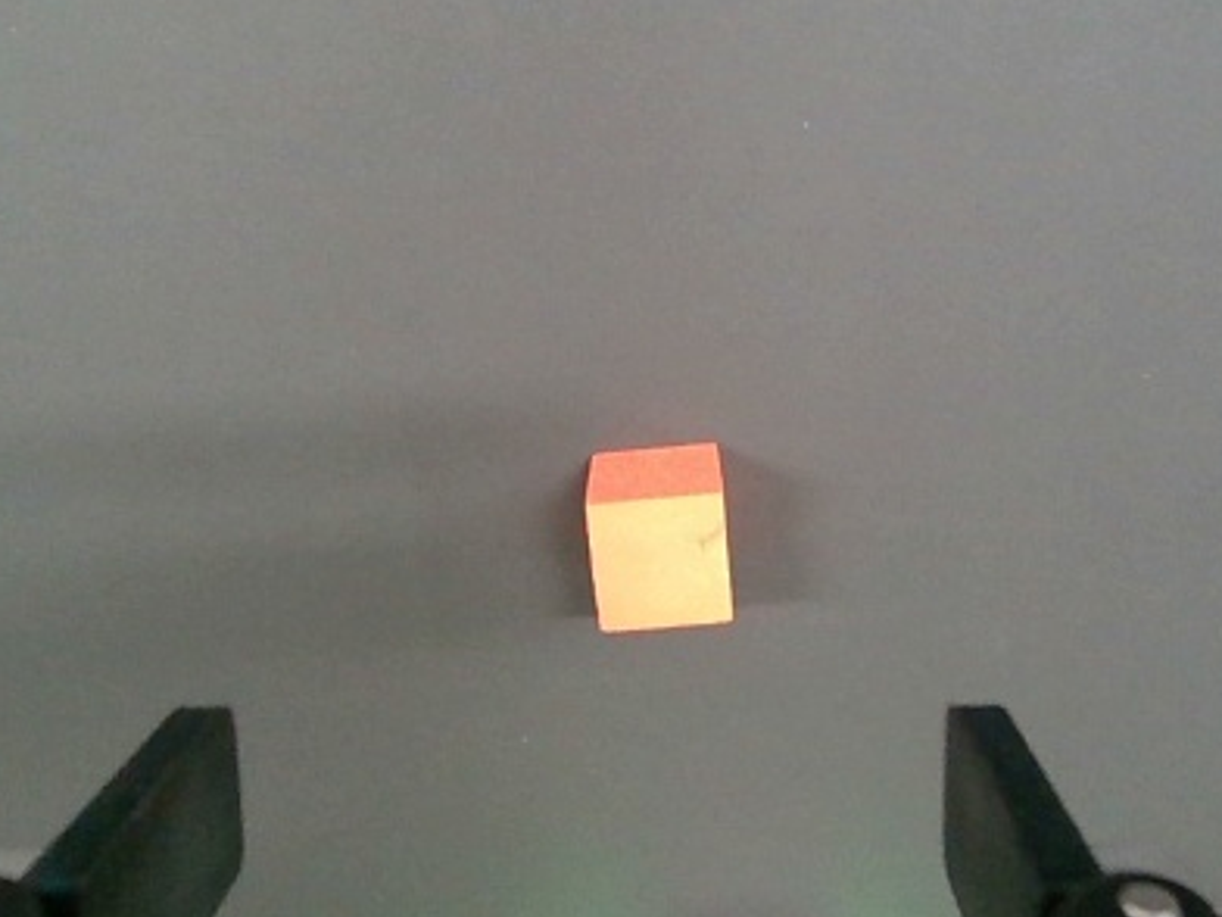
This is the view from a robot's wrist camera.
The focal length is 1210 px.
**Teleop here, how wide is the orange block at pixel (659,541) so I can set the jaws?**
My estimate is 6.1 cm.

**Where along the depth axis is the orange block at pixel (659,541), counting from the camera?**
52.7 cm.

